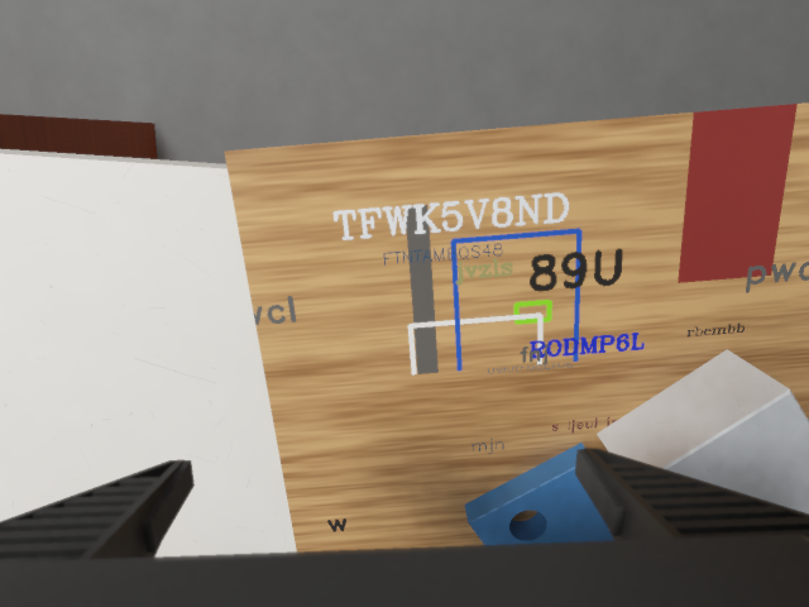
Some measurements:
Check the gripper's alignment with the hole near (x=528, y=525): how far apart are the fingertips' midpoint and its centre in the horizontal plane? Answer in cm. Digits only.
10.3
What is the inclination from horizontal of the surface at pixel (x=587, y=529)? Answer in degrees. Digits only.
0
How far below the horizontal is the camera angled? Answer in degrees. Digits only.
72
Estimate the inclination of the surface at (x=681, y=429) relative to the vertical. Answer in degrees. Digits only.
0
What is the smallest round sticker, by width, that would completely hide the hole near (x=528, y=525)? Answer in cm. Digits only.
1.6
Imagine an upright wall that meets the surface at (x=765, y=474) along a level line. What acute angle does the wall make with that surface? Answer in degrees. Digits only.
90
